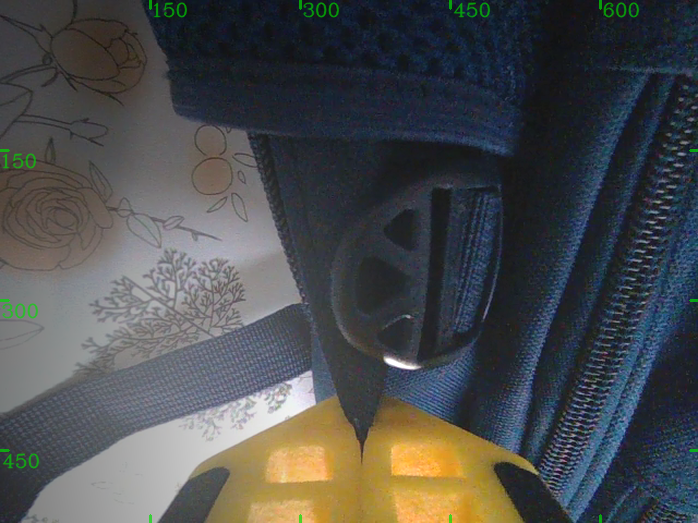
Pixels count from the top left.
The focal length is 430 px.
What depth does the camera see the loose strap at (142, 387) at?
12.3 centimeters
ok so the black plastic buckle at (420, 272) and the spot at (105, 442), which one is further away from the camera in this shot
the spot at (105, 442)
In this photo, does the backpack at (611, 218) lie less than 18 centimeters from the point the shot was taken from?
yes
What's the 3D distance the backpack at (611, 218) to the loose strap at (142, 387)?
12.6 centimeters
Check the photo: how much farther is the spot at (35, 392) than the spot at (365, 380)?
3.2 centimeters
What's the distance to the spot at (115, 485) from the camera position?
13.2 centimeters
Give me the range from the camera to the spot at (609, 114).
6.5 centimeters
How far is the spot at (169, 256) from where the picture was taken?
12.3 centimeters
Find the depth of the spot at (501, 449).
6.7 centimeters
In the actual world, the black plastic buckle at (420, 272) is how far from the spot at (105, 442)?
11.1 centimeters
